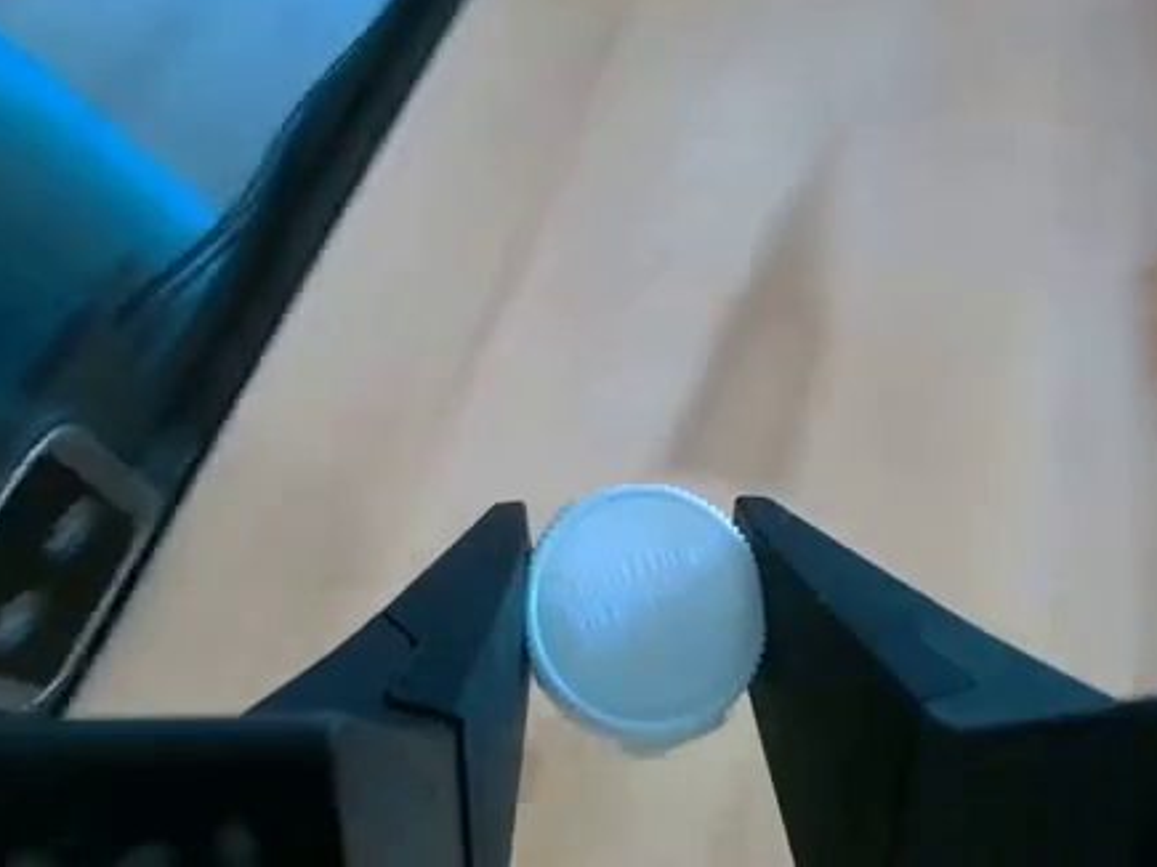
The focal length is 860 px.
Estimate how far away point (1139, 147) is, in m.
0.256
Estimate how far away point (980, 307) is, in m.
0.227
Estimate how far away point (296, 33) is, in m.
1.354
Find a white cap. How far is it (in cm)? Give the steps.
Location: (647, 589)
Edges: (644, 485), (644, 751)
Size in the image = 751 - 485 = 266 px
Real size: about 2.8 cm
Depth = focal length * real size / size in the image = 860 * 2.8 / 266 = 9.1 cm
